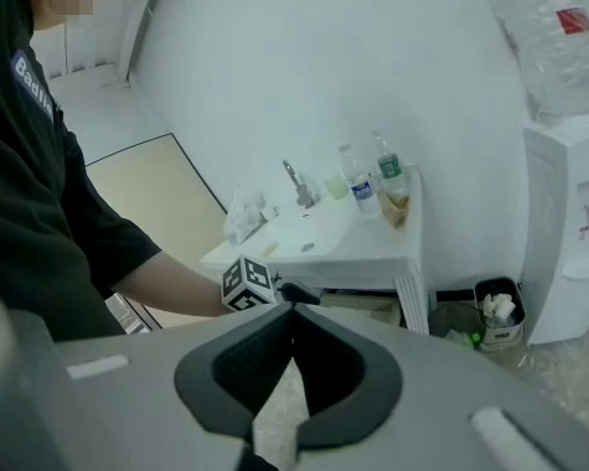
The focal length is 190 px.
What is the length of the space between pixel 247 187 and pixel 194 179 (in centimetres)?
67.1

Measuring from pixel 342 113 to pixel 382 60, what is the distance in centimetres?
25.0

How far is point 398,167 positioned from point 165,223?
4.855 feet

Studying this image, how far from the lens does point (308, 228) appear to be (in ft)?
2.98

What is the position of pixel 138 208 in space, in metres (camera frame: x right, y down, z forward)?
(-1.130, -0.160, 1.122)

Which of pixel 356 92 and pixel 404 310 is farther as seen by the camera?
pixel 356 92

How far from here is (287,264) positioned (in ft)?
1.73

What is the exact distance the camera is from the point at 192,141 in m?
1.26

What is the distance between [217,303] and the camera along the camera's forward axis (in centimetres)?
31.4

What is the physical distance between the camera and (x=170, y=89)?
106.5 cm

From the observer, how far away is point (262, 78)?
69.6 cm

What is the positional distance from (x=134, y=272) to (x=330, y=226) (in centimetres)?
70.5

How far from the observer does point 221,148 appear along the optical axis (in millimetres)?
1128

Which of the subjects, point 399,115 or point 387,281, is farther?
point 399,115

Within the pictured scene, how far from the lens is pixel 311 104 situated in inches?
26.35

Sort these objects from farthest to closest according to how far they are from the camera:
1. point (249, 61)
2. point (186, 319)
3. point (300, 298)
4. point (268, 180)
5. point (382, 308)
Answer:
point (186, 319) → point (268, 180) → point (249, 61) → point (382, 308) → point (300, 298)

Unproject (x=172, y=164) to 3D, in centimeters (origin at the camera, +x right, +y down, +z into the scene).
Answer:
(-102.1, -56.8, 133.3)

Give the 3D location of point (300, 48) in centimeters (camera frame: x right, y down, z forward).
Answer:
(2.1, -74.5, 53.5)

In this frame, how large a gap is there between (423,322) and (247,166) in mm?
1143

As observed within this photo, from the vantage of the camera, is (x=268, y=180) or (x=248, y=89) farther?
(x=268, y=180)

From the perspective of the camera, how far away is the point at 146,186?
118.2cm

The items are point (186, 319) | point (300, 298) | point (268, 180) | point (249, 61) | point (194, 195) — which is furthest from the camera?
point (194, 195)

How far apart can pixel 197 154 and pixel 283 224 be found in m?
0.97
